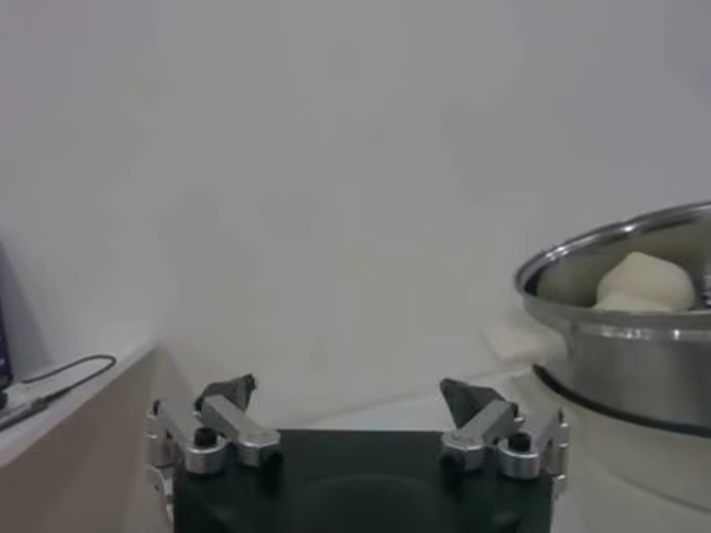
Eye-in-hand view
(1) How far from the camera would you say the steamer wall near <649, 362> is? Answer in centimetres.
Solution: 28.0cm
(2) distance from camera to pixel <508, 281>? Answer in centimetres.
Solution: 71.6cm
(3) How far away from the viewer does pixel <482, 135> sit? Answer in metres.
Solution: 0.692m
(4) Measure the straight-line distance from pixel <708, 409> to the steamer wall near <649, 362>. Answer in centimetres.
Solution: 3.5cm
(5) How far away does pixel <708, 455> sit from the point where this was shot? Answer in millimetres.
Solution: 274mm
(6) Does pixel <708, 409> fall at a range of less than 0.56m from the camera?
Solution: Yes
